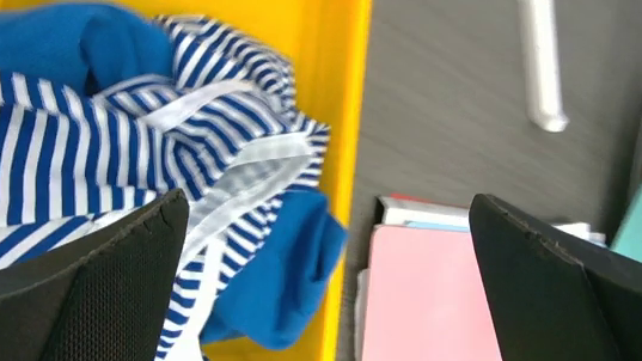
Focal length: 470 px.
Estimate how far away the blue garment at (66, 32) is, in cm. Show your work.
Physical span ≈ 4.1 cm
Edge pixels: (66, 4), (66, 84)
Span in pixels = 84 - 4 = 80 px
Depth = focal length · physical span / span in pixels = 470 · 4.1 / 80 = 24.1 cm
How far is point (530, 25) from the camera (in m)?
0.56
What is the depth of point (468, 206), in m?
0.50
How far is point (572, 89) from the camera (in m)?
0.61
